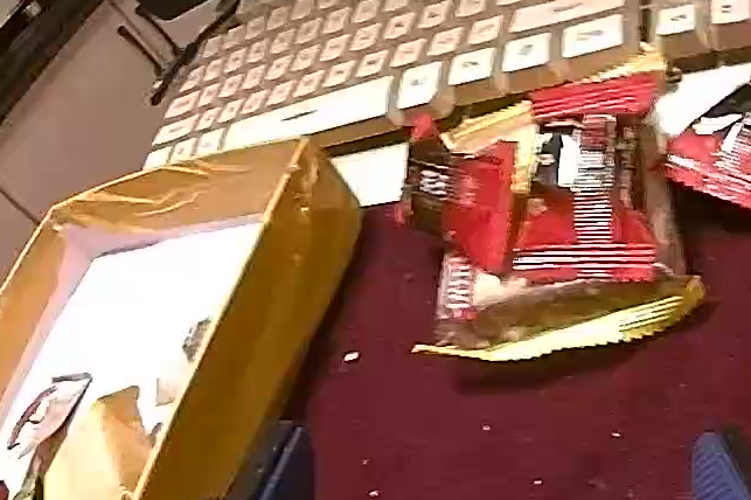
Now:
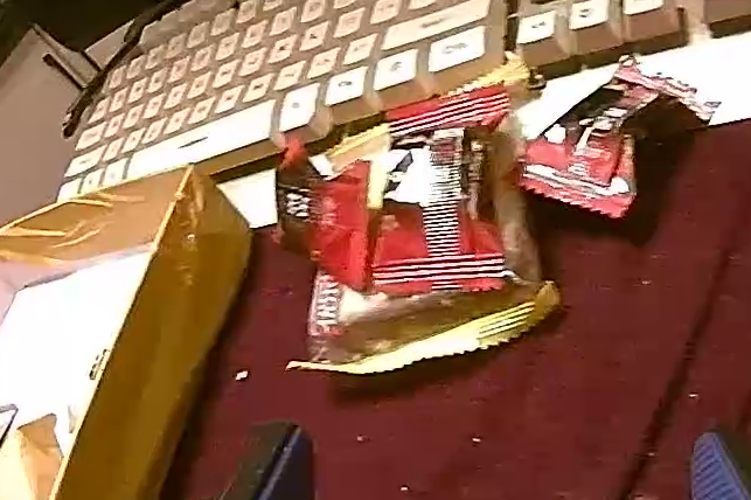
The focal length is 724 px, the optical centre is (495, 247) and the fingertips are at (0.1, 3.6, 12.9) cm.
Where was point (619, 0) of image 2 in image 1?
out of view
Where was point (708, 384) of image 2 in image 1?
out of view
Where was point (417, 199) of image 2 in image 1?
[567, 183]
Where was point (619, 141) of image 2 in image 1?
out of view
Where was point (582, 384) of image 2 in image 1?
[727, 382]
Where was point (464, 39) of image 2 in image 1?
[600, 26]
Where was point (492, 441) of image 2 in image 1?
[631, 436]
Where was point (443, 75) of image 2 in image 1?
[577, 61]
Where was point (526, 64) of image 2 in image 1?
[663, 56]
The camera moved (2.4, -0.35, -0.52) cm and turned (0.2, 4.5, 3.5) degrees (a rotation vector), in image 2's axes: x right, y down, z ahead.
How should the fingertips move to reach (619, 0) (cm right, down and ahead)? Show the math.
Same point in image 1: out of view, so can't triangulate
Estimated depth ~ 23.6 cm
Right of the camera ~ 4.3 cm
Down from the camera ~ -8.5 cm
Offset = (right, down, depth) - fingertips = (4.3, -8.5, 23.6) - (0.1, 3.6, 12.9) = (4.2, -12.1, 10.7) cm
Would the fingertips close on that exact spot? no
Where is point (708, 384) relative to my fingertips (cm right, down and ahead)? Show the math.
Same point in image 1: out of view, so can't triangulate
Estimated depth ~ 16.3 cm
Right of the camera ~ 5.0 cm
Down from the camera ~ 3.2 cm
Offset = (right, down, depth) - fingertips = (5.0, 3.2, 16.3) - (0.1, 3.6, 12.9) = (4.9, -0.4, 3.4) cm
Would the fingertips close on that exact spot? no
